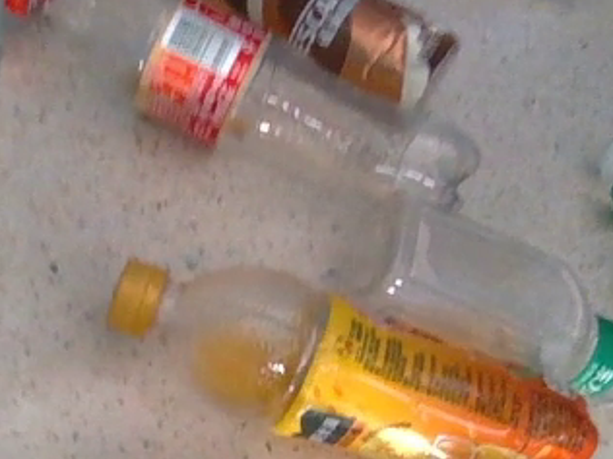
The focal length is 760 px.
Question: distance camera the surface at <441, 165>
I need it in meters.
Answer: Its depth is about 0.367 m.

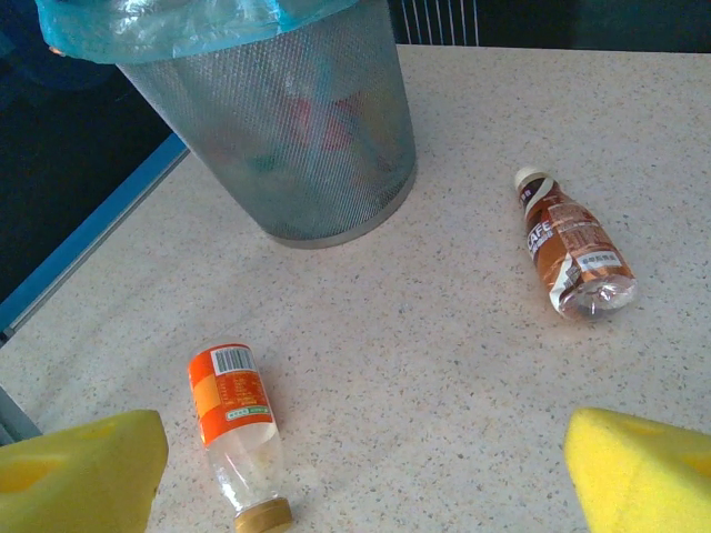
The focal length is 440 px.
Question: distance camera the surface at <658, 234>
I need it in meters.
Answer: Its depth is about 0.374 m.

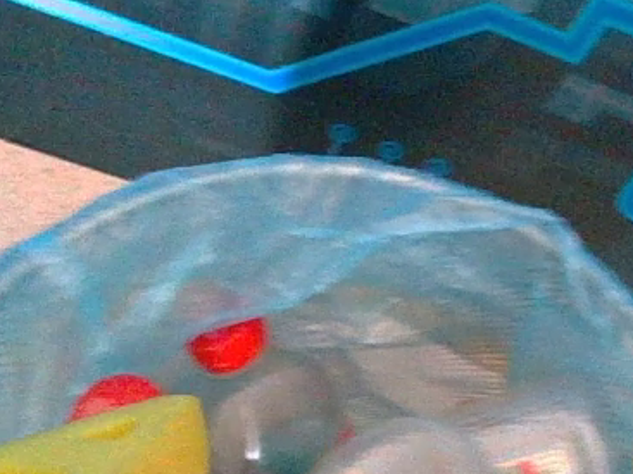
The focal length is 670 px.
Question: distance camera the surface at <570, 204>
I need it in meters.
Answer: Its depth is about 0.478 m.

